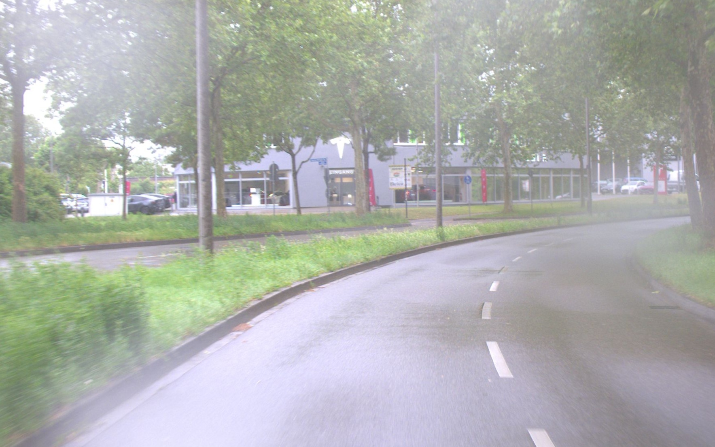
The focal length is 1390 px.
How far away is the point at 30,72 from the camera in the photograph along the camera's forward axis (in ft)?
135

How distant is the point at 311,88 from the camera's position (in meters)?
58.7

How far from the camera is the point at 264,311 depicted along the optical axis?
707 inches

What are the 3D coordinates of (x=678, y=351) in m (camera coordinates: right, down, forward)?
(3.47, 1.37, 14.99)

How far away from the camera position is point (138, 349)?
36.5ft

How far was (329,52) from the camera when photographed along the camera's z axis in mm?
52702

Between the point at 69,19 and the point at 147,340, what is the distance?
98.9ft

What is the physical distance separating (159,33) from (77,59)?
330 centimetres

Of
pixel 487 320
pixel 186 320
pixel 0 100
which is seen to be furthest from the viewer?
pixel 0 100

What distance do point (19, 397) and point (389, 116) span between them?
63117 mm

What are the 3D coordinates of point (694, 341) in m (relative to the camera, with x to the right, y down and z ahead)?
(3.86, 1.35, 15.86)

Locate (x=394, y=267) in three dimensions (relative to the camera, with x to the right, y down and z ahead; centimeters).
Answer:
(89, 103, 3317)

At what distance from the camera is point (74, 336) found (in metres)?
9.91

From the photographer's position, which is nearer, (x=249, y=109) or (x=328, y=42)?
(x=328, y=42)

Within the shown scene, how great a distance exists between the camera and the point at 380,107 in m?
73.8

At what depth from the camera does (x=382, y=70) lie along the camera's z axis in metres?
65.4

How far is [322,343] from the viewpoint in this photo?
1521 cm

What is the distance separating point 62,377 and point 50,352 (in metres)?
0.36

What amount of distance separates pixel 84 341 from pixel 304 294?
11.9m

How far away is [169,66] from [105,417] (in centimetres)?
3370

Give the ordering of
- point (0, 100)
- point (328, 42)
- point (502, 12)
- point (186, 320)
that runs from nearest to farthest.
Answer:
1. point (186, 320)
2. point (502, 12)
3. point (0, 100)
4. point (328, 42)

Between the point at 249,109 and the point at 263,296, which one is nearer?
the point at 263,296

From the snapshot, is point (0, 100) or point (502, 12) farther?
point (0, 100)
